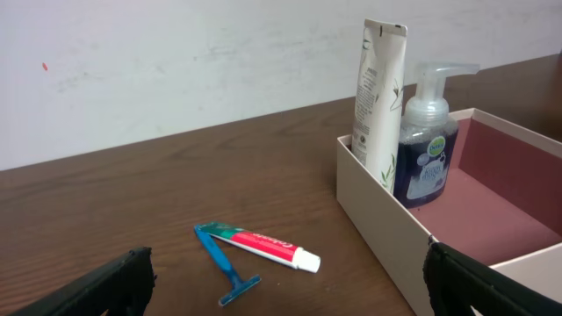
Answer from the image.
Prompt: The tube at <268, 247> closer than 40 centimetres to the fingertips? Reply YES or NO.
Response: YES

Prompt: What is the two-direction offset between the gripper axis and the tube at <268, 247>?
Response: 1.5 centimetres left, then 14.0 centimetres down

